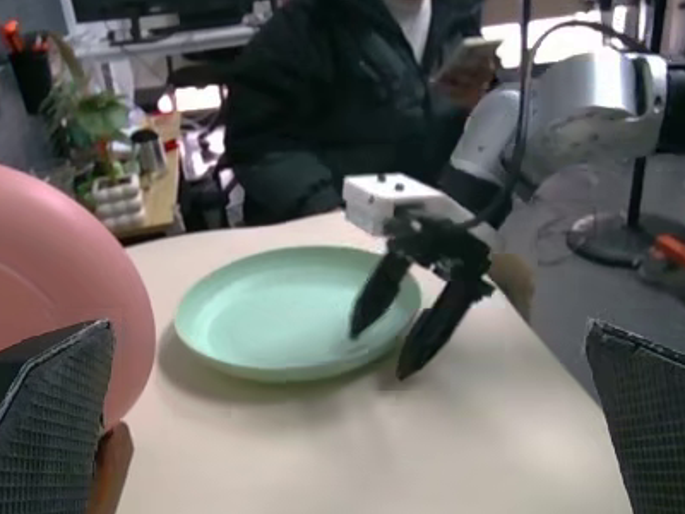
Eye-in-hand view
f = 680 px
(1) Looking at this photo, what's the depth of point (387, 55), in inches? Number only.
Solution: 44.4
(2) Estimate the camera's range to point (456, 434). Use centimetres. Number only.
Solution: 40.9
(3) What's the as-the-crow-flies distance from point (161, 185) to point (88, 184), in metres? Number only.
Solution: 0.157
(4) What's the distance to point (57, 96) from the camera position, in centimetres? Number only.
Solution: 105.8
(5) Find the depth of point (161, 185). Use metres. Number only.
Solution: 1.295
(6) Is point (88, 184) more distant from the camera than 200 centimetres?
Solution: no
